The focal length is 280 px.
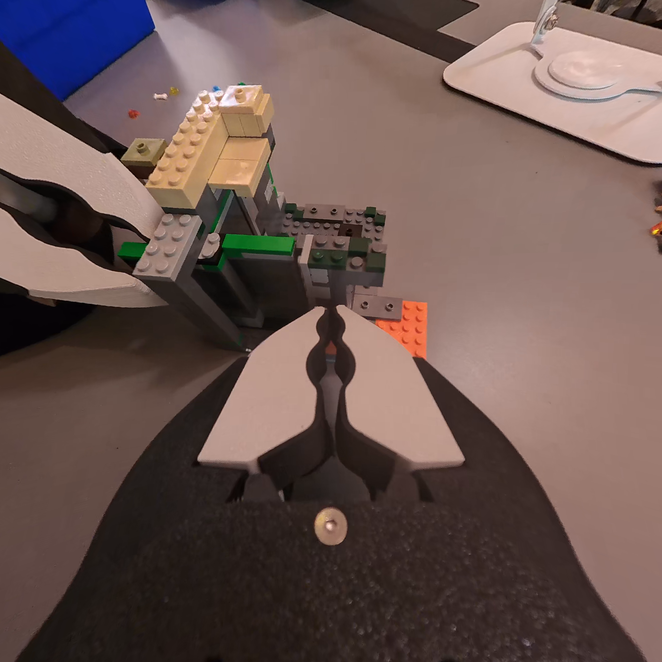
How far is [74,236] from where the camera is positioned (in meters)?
0.17

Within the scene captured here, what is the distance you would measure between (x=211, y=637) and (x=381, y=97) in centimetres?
39.0

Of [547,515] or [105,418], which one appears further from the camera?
[105,418]

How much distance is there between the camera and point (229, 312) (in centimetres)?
16.4

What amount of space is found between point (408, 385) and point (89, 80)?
538 millimetres

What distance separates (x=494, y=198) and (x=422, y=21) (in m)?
0.32

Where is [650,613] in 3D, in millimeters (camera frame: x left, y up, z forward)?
(-135, -119, 117)

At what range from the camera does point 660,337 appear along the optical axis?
166mm

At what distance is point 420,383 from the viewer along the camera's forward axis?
85mm

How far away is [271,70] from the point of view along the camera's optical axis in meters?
0.33

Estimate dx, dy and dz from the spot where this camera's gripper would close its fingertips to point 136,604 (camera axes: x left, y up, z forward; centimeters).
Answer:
(2.9, -4.9, -10.3)

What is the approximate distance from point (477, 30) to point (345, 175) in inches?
11.54

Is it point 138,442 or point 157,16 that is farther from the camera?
point 157,16

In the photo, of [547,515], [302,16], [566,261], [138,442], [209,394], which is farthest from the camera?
[302,16]

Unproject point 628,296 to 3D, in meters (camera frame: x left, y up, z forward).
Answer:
(-0.191, 0.022, 0.179)

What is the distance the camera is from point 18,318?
0.613ft

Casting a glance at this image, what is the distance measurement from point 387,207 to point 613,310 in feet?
0.55

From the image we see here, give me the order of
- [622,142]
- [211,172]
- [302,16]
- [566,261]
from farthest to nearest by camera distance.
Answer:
[302,16], [622,142], [566,261], [211,172]

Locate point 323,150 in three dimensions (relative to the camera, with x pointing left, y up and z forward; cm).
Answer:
(0.7, 17.1, 26.3)

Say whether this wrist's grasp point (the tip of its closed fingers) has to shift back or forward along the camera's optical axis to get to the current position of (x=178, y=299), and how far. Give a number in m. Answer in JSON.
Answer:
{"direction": "back", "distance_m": 0.021}

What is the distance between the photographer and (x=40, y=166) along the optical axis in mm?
114

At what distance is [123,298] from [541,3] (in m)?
0.58

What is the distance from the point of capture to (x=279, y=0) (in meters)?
0.41

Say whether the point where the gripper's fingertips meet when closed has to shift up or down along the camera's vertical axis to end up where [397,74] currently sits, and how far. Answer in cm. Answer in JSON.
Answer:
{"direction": "up", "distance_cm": 27.7}

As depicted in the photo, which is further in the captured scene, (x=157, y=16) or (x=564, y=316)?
(x=157, y=16)

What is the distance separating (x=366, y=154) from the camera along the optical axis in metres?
0.26

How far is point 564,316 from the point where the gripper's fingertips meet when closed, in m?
0.15
